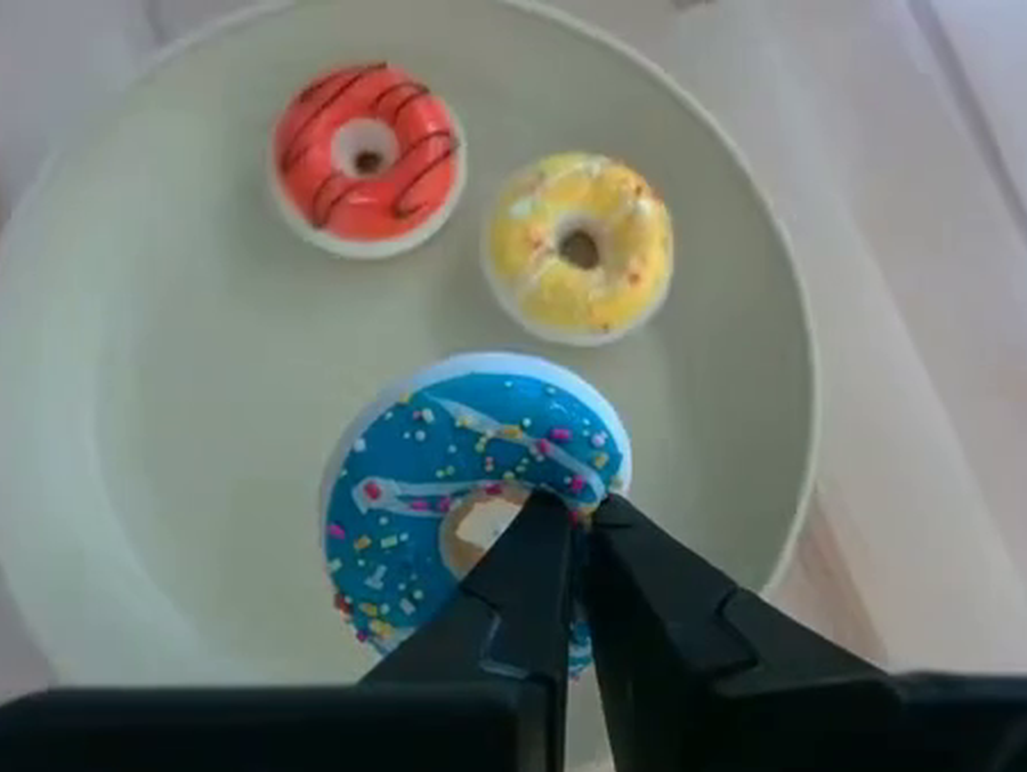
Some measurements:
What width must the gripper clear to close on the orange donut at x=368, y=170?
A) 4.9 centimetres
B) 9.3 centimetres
A) 4.9 centimetres
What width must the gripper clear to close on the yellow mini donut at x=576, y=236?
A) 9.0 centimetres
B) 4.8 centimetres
B) 4.8 centimetres
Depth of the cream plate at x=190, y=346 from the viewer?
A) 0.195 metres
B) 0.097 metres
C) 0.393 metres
A) 0.195 metres
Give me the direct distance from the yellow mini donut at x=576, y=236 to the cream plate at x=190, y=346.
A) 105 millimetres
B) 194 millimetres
A) 105 millimetres
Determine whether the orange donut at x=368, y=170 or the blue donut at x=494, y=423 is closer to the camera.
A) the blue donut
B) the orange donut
A) the blue donut
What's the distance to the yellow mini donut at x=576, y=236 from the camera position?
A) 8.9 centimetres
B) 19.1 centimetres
B) 19.1 centimetres
